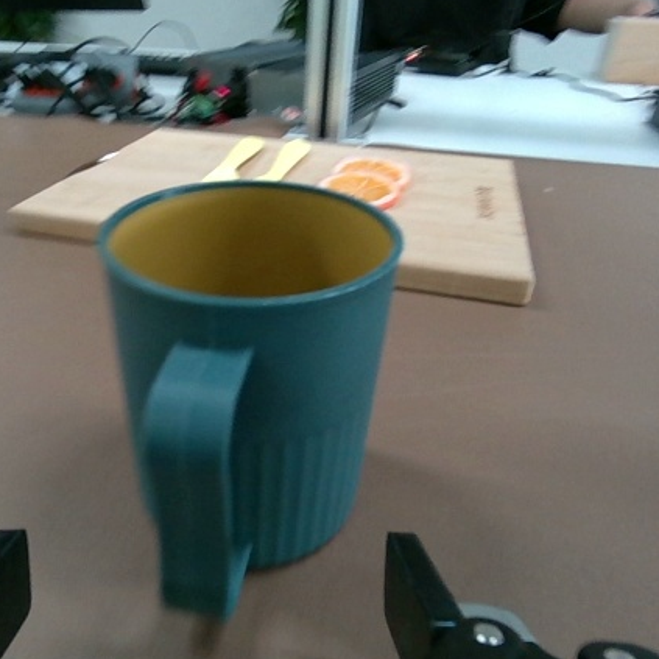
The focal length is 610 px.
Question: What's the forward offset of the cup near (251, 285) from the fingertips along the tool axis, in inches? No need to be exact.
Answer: 2

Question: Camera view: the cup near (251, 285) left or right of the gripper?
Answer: right

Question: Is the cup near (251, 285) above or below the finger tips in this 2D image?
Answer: above

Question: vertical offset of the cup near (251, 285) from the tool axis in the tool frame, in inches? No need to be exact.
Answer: up 3

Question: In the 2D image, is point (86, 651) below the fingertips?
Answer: yes

